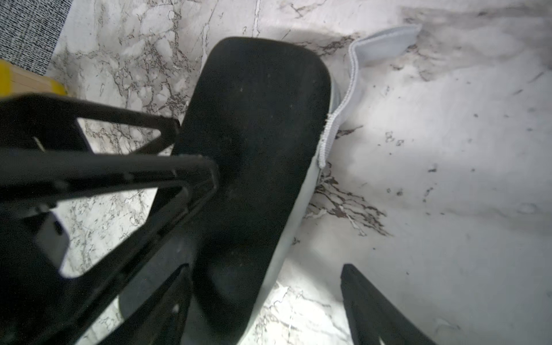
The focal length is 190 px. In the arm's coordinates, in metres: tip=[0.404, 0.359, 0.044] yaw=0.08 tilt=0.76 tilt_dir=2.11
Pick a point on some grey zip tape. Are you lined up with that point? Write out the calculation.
Grey zip tape: pixel (388, 43)
Where the gripper would land, going straight down: (269, 277)
Error right in the image ≈ 0.066 m
Error up in the image ≈ 0.117 m
Image right, in the arm's axes = (cos(yaw), sin(yaw)) = (cos(0.08), sin(0.08)) = (0.997, 0.080)
Image up, in the arm's axes = (-sin(yaw), cos(yaw)) = (-0.080, 0.997)
Move = error right · image right + error up · image up = 0.066 · (0.997, 0.080) + 0.117 · (-0.080, 0.997) = (0.056, 0.122) m
New position = tip + move = (0.404, 0.359) + (0.056, 0.122) = (0.460, 0.481) m
Distance to move = √(0.056² + 0.122²) = 0.134 m
Lined up (within 0.02 m)? 0.134 ≥ 0.02, so no
